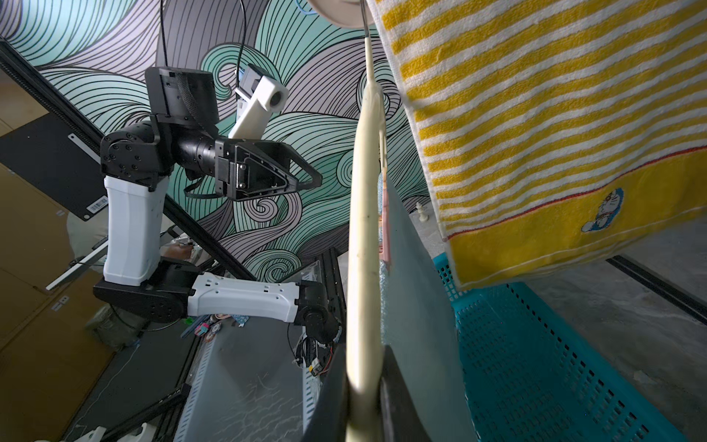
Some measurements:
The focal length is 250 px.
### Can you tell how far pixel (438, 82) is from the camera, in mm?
203 millimeters.

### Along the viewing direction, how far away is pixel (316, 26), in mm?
560 millimeters.

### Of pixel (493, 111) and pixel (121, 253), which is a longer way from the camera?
Pixel (121, 253).

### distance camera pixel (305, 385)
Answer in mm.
539 millimeters.

